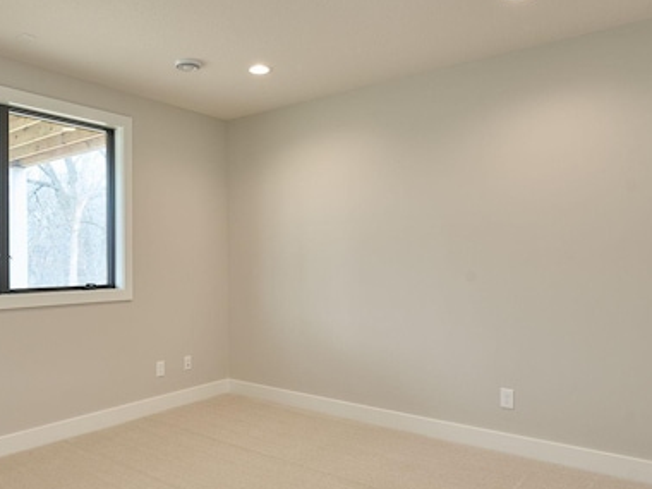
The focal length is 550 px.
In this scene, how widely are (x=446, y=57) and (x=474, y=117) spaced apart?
0.42m

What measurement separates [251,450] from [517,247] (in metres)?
2.10

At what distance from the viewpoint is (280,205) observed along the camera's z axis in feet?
15.1

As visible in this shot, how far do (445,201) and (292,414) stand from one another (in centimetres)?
198

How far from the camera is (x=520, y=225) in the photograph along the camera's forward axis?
355 centimetres

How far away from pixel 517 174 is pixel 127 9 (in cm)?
246

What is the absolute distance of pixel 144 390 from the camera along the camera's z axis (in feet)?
13.5

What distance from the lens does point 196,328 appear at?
181 inches

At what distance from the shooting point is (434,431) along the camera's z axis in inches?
150

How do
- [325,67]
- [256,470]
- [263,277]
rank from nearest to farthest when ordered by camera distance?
1. [256,470]
2. [325,67]
3. [263,277]

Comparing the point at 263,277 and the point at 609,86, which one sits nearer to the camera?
the point at 609,86

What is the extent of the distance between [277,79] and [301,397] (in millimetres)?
2496

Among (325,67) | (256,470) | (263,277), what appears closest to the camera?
(256,470)

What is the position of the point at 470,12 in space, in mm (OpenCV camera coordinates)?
(733, -1195, 2978)

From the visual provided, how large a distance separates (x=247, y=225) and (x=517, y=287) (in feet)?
7.58

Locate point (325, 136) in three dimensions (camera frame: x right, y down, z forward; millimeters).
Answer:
(-23, -851, 4373)

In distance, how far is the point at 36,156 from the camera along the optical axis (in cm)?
356

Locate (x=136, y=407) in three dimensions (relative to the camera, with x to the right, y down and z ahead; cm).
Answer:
(-145, 125, 400)

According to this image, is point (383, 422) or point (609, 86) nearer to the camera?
point (609, 86)

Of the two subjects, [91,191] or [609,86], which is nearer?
[609,86]

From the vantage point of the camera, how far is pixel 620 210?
323 cm

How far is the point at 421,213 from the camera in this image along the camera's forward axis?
154 inches

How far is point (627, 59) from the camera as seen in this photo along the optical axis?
323 centimetres
